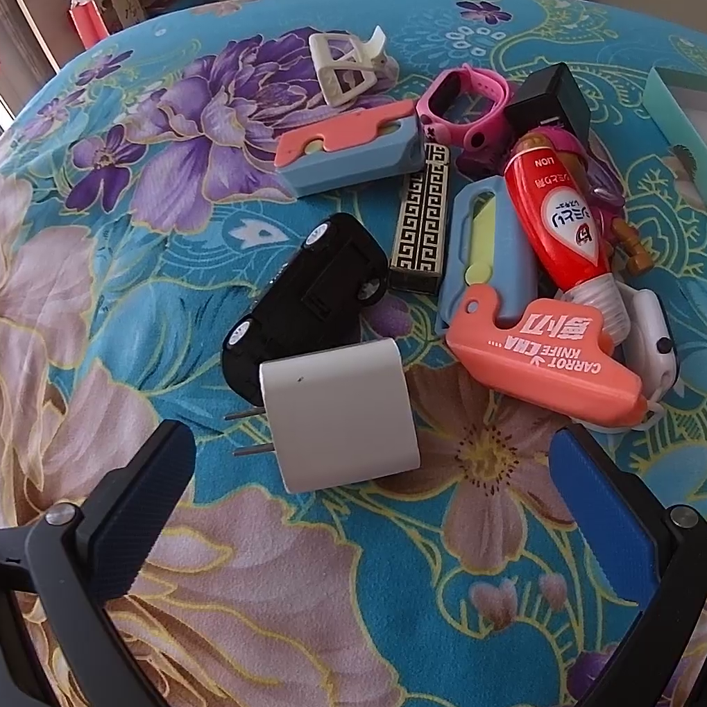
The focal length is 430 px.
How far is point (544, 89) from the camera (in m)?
0.175
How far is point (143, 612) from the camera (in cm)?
11.3
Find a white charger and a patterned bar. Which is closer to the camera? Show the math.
White charger: at (338, 415), depth ≈ 11.9 cm
Patterned bar: at (421, 227), depth ≈ 17.1 cm
Compare the depths: 11.9 < 17.1
Closer: white charger
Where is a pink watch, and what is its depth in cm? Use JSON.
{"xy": [464, 107], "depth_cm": 22.9}
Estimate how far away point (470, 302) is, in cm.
14.6
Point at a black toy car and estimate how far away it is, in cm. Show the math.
Pixel: (308, 297)
Endpoints: (242, 398), (374, 239)
Size in the image = √((374 − 242)² + (398 − 239)²) = 207 px
Actual size ≈ 7.5 cm
Distance from the camera = focal length × actual size / size in the image = 430 × 7.5 / 207 = 15.6 cm
